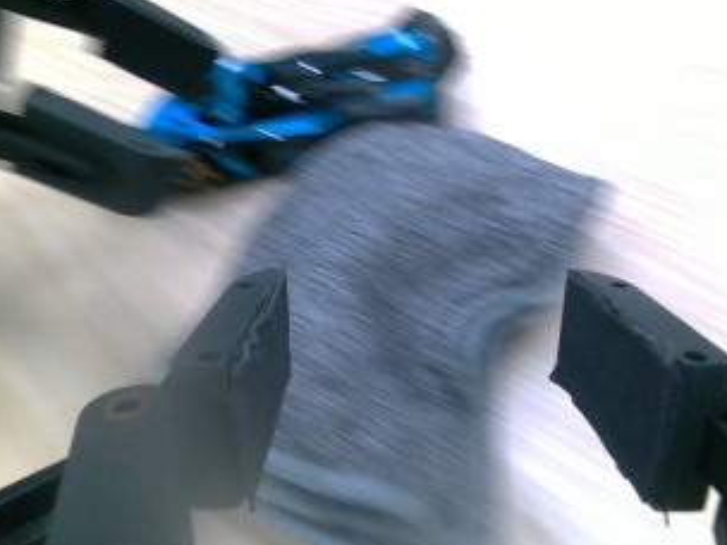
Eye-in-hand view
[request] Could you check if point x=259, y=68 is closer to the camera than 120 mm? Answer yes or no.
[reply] no
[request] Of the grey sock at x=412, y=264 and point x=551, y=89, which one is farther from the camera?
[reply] point x=551, y=89
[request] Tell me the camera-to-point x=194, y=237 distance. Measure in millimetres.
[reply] 217 mm
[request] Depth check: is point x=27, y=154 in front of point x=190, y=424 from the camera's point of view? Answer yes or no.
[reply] no
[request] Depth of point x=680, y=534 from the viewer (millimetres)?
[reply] 127 mm
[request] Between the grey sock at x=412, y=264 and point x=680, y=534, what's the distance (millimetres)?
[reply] 98 mm
